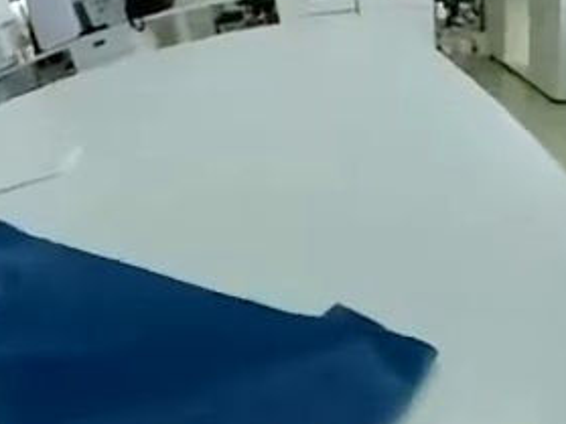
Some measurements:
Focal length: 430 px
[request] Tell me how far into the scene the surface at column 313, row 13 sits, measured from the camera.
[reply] 202.6 cm, roughly.
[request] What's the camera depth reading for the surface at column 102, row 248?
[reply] 28.7 cm or so.
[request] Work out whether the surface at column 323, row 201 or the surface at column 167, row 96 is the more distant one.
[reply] The surface at column 167, row 96 is further away.
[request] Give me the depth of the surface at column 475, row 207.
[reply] It's 25.5 cm away.
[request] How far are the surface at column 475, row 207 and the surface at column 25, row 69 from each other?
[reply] Close to 336.3 cm.
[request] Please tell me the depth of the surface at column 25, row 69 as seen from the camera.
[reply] The camera is 269.2 cm from the surface at column 25, row 69.
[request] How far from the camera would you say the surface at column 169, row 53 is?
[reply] That's 87.1 cm.
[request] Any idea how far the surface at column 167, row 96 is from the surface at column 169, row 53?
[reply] That's roughly 35.2 cm.
